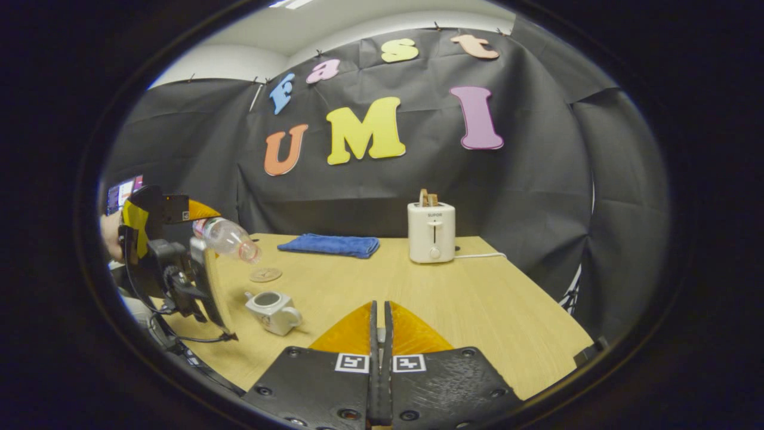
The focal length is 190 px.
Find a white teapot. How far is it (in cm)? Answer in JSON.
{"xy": [271, 311], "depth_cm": 18.3}
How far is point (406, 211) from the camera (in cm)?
68.5
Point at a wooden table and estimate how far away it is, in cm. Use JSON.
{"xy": [478, 299], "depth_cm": 27.6}
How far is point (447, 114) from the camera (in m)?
0.533
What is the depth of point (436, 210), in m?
0.436
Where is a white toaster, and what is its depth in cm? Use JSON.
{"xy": [430, 231], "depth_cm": 44.5}
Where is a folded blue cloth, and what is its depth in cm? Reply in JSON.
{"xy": [329, 245], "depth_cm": 59.7}
